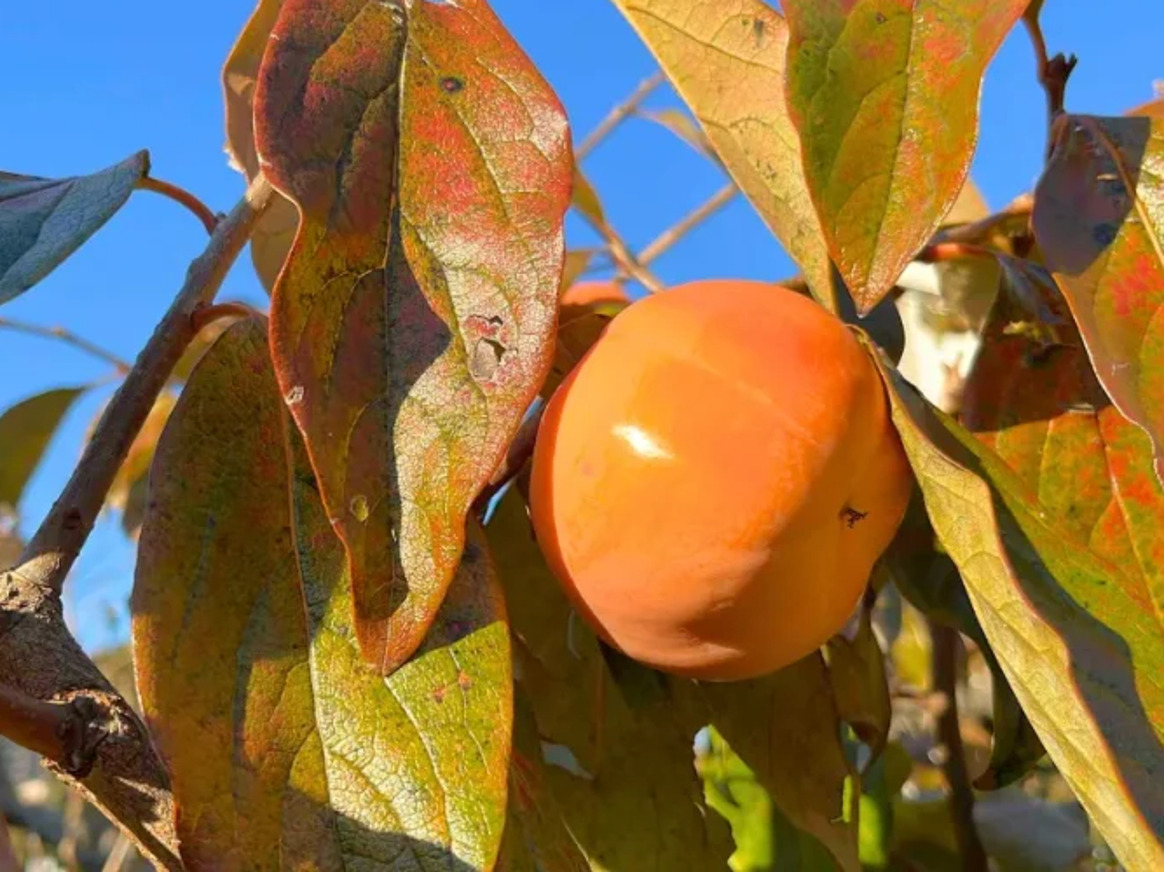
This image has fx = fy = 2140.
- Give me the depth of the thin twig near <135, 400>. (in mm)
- Around 422 mm.
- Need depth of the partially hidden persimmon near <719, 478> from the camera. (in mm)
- The camera is 395 mm from the partially hidden persimmon near <719, 478>.
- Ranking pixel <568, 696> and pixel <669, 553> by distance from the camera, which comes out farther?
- The more distant is pixel <568, 696>.
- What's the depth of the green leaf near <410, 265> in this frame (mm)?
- About 370 mm.
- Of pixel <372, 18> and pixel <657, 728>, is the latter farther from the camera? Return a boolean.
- true
